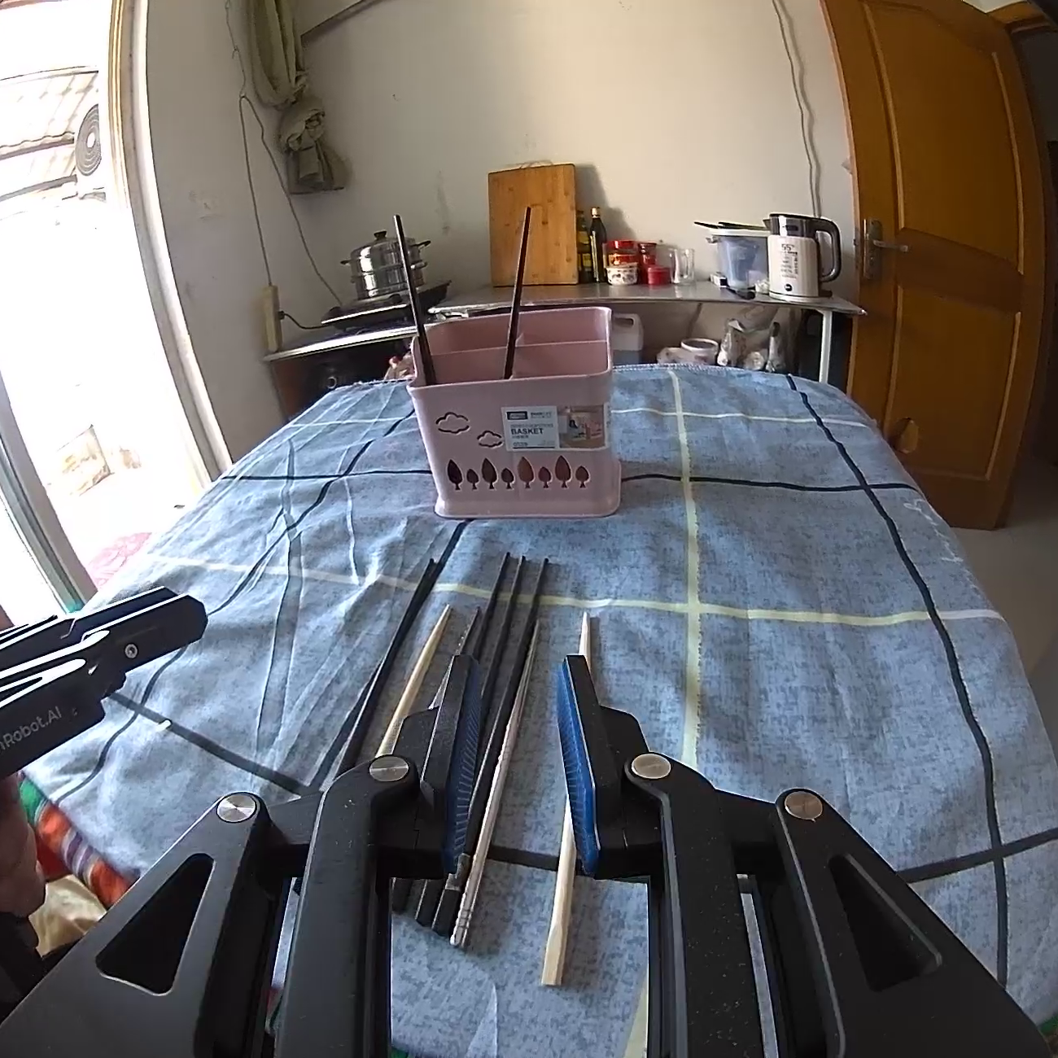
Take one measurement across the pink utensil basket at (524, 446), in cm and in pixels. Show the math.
Actual span ≈ 13.8 cm
Opposite edges: (418, 422), (608, 410)
Span in the image = √((608 - 418)² + (422 - 410)²) = 190 px
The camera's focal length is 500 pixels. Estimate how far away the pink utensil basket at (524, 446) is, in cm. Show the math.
Depth = focal length × actual span / span in the image = 500 × 13.8 / 190 = 36.3 cm
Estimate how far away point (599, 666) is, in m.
0.255
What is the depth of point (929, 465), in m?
1.220
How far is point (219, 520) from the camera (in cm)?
45.6
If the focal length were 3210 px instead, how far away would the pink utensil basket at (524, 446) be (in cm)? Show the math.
Depth = focal length × actual span / span in the image = 3210 × 13.8 / 190 = 233.1 cm
